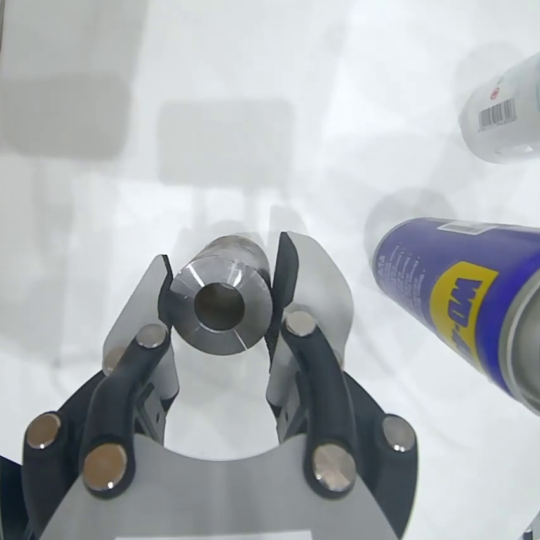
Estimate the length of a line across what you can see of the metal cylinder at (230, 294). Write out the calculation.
Real span ≈ 3.1 cm
Opposite edges: (170, 300), (269, 291)
Span in the image = sqrt((269 - 170)^2 + (300 - 291)^2) = 99 px
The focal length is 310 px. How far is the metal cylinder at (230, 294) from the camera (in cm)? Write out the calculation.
Depth = focal length * real span / span in the image = 310 * 3.1 / 99 = 9.7 cm
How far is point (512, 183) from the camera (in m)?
0.144
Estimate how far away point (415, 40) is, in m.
0.139
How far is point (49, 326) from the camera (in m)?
0.183
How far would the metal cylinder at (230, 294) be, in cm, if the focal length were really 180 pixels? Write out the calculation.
Depth = focal length * real span / span in the image = 180 * 3.1 / 99 = 5.6 cm
